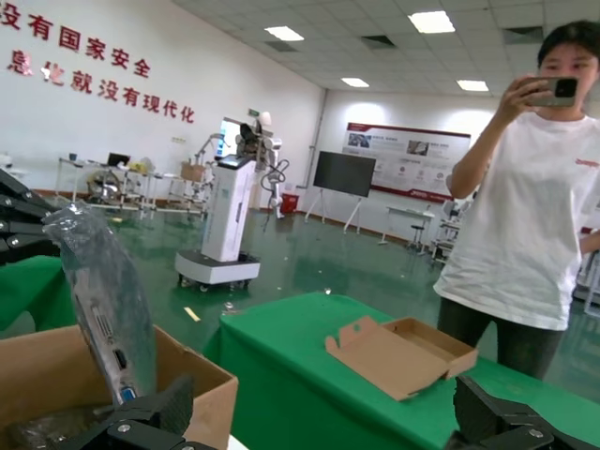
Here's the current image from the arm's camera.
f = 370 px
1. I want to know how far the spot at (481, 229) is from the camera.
113 cm.
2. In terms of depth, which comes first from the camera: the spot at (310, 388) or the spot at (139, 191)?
The spot at (310, 388).
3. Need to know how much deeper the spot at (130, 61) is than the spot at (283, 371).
484 cm.
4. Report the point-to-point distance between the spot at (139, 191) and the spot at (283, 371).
560 cm.
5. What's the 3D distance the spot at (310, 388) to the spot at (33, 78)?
596 cm.
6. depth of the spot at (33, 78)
491 cm.
